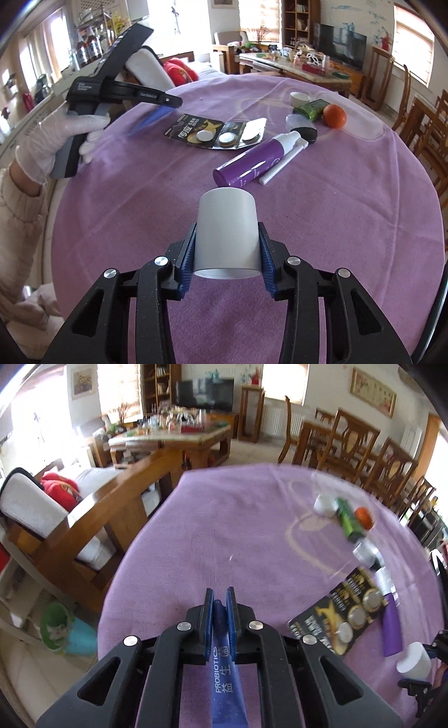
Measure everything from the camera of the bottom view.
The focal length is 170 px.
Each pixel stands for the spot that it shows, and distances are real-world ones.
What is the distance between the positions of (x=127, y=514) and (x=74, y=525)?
277 millimetres

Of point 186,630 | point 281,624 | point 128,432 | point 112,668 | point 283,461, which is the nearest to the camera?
point 112,668

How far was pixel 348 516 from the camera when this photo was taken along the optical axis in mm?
198

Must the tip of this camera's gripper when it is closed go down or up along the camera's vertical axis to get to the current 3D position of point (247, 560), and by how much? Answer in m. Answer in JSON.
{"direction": "up", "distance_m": 0.027}

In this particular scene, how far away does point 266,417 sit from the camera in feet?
8.453

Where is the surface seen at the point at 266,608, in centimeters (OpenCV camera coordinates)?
(3.6, 4.5, 12.7)

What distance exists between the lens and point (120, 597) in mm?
127

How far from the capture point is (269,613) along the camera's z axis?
0.125 meters

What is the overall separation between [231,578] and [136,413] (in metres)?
4.574

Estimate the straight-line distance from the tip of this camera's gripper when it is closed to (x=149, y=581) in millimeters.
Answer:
61

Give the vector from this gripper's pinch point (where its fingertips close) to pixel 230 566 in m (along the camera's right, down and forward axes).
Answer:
(0.009, -0.021, 0.021)

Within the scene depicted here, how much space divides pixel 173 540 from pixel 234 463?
7.307 ft

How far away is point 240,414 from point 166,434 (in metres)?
1.947

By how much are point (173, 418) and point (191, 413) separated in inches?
9.73

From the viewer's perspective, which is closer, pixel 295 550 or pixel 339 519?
pixel 295 550

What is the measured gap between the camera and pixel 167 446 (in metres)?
1.473

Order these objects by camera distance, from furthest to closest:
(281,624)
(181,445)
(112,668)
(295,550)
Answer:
(181,445) → (295,550) → (281,624) → (112,668)

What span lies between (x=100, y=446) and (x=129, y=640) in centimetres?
301.7

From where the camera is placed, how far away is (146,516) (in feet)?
2.854

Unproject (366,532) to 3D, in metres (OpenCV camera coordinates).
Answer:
(0.226, -0.029, 0.197)

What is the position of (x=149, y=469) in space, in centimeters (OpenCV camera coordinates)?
(-32.0, -37.0, 67.9)

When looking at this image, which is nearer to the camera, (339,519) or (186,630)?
(186,630)

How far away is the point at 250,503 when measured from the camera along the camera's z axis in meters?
0.212

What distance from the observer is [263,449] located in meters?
2.568

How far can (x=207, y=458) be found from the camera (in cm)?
174.1

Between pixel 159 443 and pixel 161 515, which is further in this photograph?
pixel 159 443

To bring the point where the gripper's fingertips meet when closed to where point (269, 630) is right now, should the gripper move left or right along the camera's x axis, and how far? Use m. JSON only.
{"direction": "right", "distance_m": 0.025}
